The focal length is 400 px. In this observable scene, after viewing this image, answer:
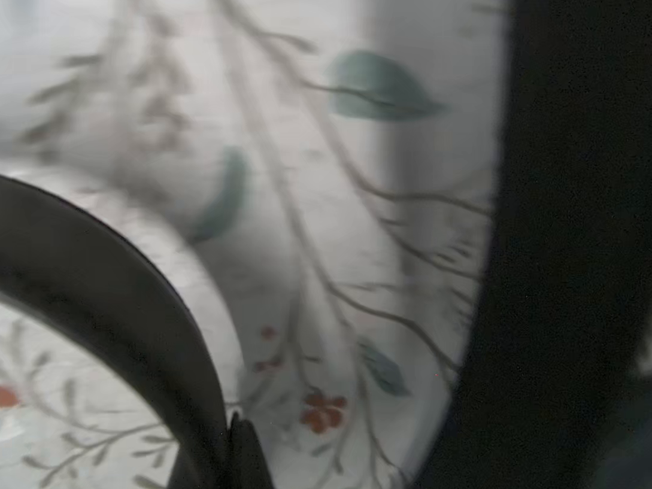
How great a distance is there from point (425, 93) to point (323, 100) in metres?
0.026

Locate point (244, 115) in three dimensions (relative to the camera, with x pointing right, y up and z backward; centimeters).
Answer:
(-1.9, 2.8, -9.1)

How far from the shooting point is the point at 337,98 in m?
0.098

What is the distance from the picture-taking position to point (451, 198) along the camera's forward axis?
12.1 cm

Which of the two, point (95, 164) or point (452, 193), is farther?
point (452, 193)

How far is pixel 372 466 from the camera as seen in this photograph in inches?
5.94

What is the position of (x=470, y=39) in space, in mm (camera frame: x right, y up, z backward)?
(33, 46, -106)

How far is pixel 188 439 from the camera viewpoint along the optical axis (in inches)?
2.88

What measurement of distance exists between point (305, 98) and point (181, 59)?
30 millimetres

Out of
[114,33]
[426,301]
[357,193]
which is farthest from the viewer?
[426,301]

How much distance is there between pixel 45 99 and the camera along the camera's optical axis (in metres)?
0.073

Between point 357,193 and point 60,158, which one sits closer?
point 60,158

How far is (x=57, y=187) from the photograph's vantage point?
0.263ft

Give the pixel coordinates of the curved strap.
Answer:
(41, 231)

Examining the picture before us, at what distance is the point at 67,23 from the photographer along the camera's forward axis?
0.070 m

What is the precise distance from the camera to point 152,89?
0.081 m

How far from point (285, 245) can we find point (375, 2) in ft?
0.188

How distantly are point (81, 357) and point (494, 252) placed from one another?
120 millimetres
